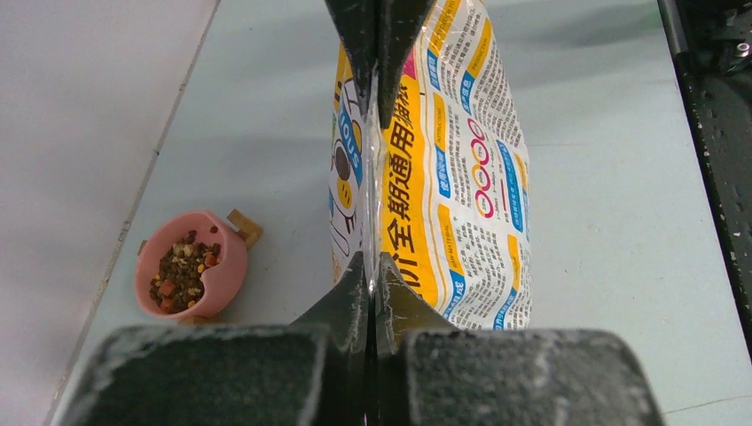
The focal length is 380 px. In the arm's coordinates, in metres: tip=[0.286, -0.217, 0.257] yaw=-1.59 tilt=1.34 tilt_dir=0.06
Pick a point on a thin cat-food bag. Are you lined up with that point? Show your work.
Thin cat-food bag: pixel (452, 188)
Where the gripper would land, going straight down: (459, 344)
Offset right in the picture ≈ 0.028 m
Offset up in the picture ≈ 0.059 m
Picture right, in the arm's axes = (cos(yaw), sin(yaw)) = (cos(-1.59), sin(-1.59)) = (-0.019, -1.000)
Picture up, in the arm's axes = (-sin(yaw), cos(yaw)) = (1.000, -0.019)
Move = offset right × picture right + offset up × picture up = 0.028 × (-0.019, -1.000) + 0.059 × (1.000, -0.019) = (0.058, -0.029) m
Target = tip + move = (0.286, -0.217) + (0.058, -0.029) = (0.344, -0.246) m
Length of the move = √(0.058² + (-0.029)²) = 0.065 m
Lined up (within 0.02 m)? 0.065 ≥ 0.02, so no
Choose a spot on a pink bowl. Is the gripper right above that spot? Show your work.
Pink bowl: pixel (223, 277)
Where the gripper would land, going straight down: (459, 344)
Offset right in the picture ≈ -0.239 m
Offset up in the picture ≈ 0.073 m
Picture right, in the arm's axes = (cos(yaw), sin(yaw)) = (cos(-1.59), sin(-1.59)) = (-0.019, -1.000)
Picture up, in the arm's axes = (-sin(yaw), cos(yaw)) = (1.000, -0.019)
Move = offset right × picture right + offset up × picture up = -0.239 × (-0.019, -1.000) + 0.073 × (1.000, -0.019) = (0.078, 0.238) m
Target = tip + move = (0.286, -0.217) + (0.078, 0.238) = (0.364, 0.021) m
Length of the move = √(0.078² + 0.238²) = 0.250 m
Lined up (within 0.02 m)? 0.250 ≥ 0.02, so no
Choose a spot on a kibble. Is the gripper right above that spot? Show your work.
Kibble: pixel (176, 292)
Where the gripper would land, going straight down: (459, 344)
Offset right in the picture ≈ -0.310 m
Offset up in the picture ≈ 0.064 m
Picture right, in the arm's axes = (cos(yaw), sin(yaw)) = (cos(-1.59), sin(-1.59)) = (-0.019, -1.000)
Picture up, in the arm's axes = (-sin(yaw), cos(yaw)) = (1.000, -0.019)
Move = offset right × picture right + offset up × picture up = -0.310 × (-0.019, -1.000) + 0.064 × (1.000, -0.019) = (0.070, 0.309) m
Target = tip + move = (0.286, -0.217) + (0.070, 0.309) = (0.356, 0.092) m
Length of the move = √(0.070² + 0.309²) = 0.317 m
Lined up (within 0.02 m)? 0.317 ≥ 0.02, so no
